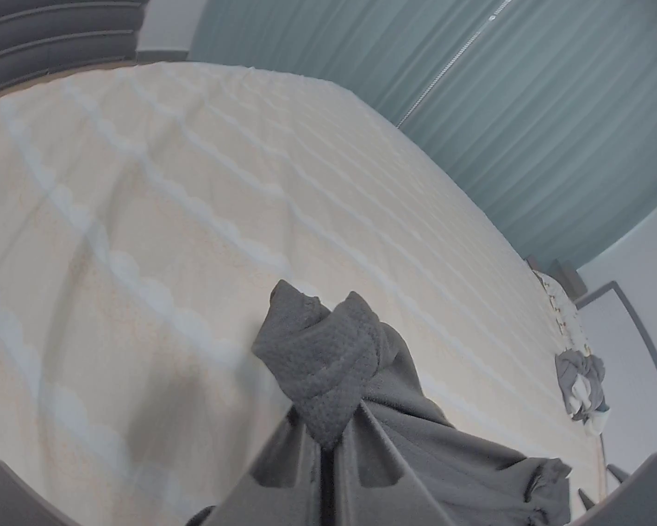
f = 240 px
is the point at (157, 144) more distant from the lens than the point at (228, 405) yes
Guess how far the point at (263, 53) is from the lens. Use meters. No need to be exact. 1.25m
Can you estimate how far the point at (263, 53) is from the point at (439, 333), in meters? No need to be exact. 1.85m
At what distance from the camera does the point at (342, 262) appear, in meters? No need to be exact. 0.23m
The point at (273, 199) vs the point at (172, 217): is the first one farther from the camera? yes
Find the distance between the point at (439, 333) and the camera. Use meters. No need to be exact. 0.26m
